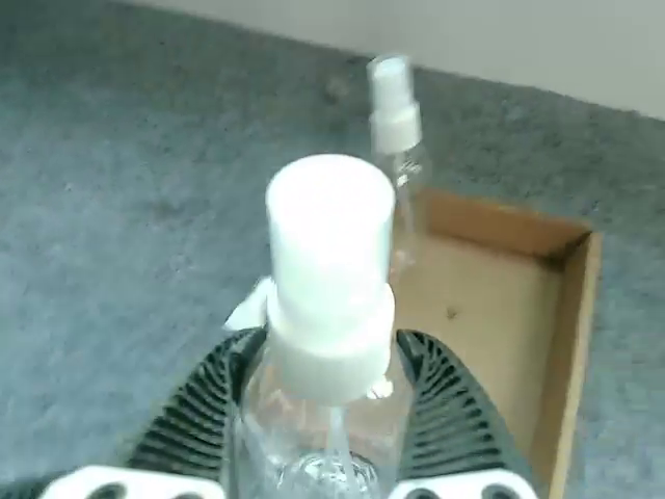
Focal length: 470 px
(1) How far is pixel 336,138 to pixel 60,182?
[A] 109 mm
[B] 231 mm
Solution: [B]
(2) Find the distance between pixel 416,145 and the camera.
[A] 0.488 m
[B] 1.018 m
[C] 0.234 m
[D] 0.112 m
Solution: [C]
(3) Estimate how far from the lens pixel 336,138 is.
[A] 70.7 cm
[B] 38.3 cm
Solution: [B]
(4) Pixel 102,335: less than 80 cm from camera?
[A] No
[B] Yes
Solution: [B]
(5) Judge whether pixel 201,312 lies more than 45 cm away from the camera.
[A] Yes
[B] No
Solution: [B]
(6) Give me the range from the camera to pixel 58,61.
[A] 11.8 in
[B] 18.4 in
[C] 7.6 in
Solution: [B]
